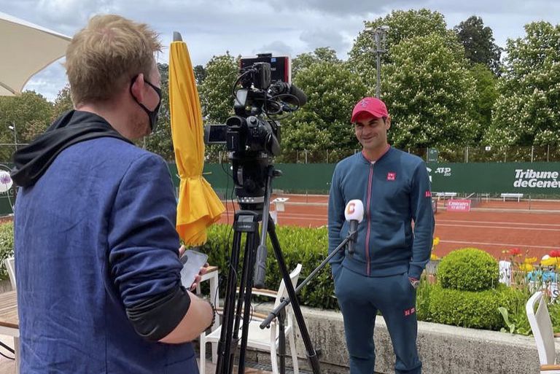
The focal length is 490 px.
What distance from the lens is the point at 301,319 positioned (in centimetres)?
263

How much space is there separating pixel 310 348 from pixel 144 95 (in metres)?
1.85

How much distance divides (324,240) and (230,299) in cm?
204

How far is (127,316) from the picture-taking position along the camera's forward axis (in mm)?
1091

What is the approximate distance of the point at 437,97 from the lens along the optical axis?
27.9m

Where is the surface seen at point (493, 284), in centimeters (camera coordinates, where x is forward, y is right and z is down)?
(374, 162, 74)

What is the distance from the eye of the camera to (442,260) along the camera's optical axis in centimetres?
396

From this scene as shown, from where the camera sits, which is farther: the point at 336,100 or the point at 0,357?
the point at 336,100

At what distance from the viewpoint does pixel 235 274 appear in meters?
2.39

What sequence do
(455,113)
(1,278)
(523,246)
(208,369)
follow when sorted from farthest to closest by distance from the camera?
(455,113) → (523,246) → (1,278) → (208,369)

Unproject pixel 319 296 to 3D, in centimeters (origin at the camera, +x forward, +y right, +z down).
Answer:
(399, 32, 88)

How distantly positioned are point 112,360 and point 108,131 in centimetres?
53

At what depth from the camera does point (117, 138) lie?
1173 mm

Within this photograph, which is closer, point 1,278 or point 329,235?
point 329,235

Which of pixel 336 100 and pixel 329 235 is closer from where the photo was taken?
pixel 329 235

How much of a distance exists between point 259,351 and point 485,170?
13.6 m

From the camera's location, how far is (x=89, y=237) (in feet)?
3.57

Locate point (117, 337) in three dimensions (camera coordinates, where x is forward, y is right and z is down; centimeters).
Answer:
(112, -37, 34)

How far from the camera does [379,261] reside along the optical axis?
9.43 ft

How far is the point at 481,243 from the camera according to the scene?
14.4 meters

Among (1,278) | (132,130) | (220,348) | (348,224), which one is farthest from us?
(1,278)

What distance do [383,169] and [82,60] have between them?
82.8 inches

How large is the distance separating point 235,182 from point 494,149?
22.2 metres
